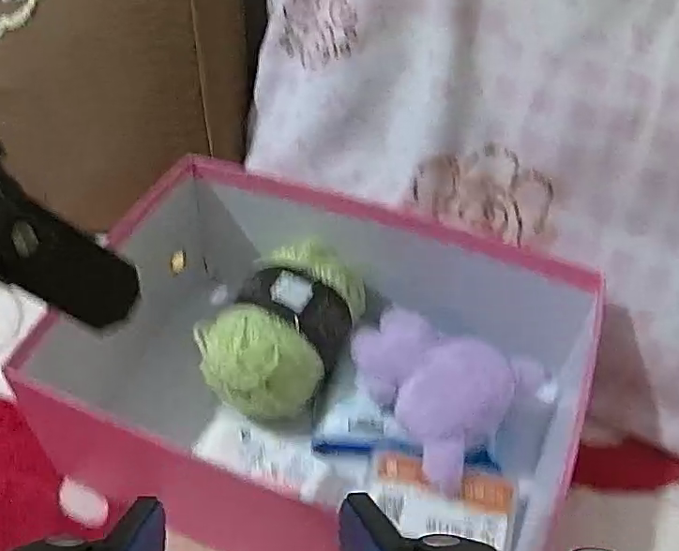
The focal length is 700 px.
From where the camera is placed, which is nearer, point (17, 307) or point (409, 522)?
point (409, 522)

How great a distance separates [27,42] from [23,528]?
36.7 cm

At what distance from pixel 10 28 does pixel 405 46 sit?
314mm

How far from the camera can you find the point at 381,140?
1.531ft

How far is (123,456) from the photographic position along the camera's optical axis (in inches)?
13.04

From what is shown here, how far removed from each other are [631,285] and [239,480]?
27.3 cm

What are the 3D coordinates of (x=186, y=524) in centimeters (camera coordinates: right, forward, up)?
(-8.4, 36.5, -13.9)

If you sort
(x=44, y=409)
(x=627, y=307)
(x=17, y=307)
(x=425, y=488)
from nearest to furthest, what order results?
(x=44, y=409), (x=425, y=488), (x=627, y=307), (x=17, y=307)

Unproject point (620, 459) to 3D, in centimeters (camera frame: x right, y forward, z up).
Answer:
(18.9, 42.6, -11.6)

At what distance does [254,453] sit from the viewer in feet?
1.306

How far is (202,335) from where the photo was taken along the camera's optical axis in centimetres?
42.3

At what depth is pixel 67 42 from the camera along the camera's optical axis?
0.485 metres

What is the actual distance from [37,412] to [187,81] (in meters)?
0.272

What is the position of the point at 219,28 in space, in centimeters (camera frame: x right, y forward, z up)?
(-8.6, 50.2, 18.9)

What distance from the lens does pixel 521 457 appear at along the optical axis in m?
0.423

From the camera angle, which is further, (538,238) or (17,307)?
(17,307)

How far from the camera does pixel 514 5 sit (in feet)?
1.306

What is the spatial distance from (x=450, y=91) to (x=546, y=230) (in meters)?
0.106

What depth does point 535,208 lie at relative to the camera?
0.437 meters

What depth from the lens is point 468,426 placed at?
0.381 metres

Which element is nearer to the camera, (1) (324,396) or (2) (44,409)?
(2) (44,409)

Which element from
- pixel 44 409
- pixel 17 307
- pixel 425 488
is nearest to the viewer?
pixel 44 409

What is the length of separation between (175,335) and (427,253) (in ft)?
0.618
